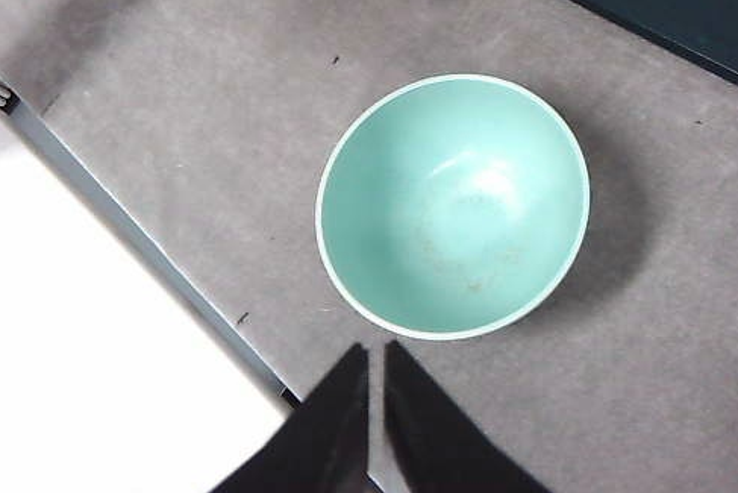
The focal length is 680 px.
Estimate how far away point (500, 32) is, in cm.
37.1
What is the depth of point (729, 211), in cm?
30.4
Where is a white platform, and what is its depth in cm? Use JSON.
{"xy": [43, 342], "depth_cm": 40.7}
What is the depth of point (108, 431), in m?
0.374
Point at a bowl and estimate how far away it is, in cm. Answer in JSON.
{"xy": [455, 205], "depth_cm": 34.3}
